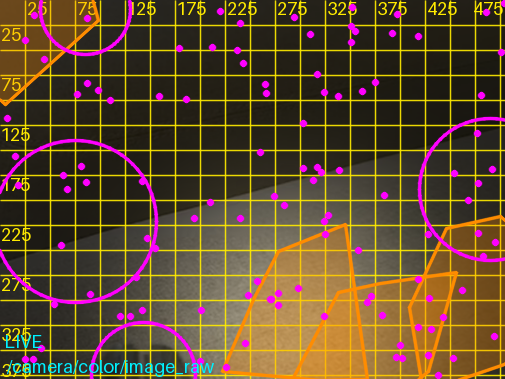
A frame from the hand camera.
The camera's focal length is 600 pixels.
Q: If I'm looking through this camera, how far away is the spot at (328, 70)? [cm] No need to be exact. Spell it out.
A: Fifty-two centimetres
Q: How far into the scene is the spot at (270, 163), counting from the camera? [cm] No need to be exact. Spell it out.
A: Forty-nine centimetres
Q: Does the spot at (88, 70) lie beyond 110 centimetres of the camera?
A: No
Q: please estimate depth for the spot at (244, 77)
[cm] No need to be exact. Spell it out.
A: Fifty centimetres
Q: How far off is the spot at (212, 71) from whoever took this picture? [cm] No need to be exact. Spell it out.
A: Forty-nine centimetres
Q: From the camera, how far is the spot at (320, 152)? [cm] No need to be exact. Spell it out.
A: Fifty-one centimetres
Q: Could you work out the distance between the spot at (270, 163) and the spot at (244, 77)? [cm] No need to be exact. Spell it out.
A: Seven centimetres
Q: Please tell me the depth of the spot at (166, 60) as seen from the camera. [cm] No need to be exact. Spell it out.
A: Forty-nine centimetres
